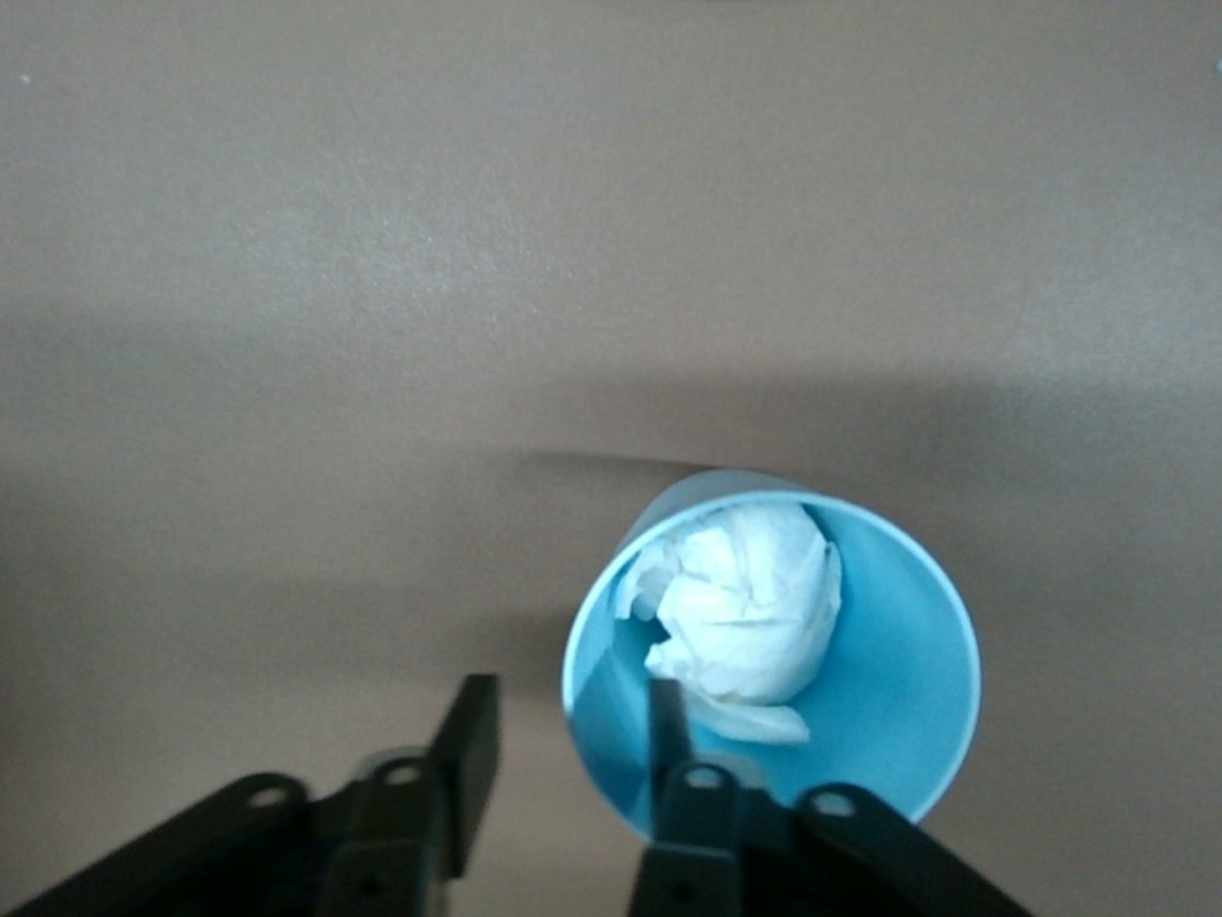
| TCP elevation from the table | 5.8 cm. |
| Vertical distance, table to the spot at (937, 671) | 7.0 cm. |
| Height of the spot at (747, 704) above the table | 3.9 cm. |
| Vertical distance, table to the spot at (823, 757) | 5.7 cm. |
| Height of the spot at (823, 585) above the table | 3.1 cm. |
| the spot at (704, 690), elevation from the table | 4.0 cm. |
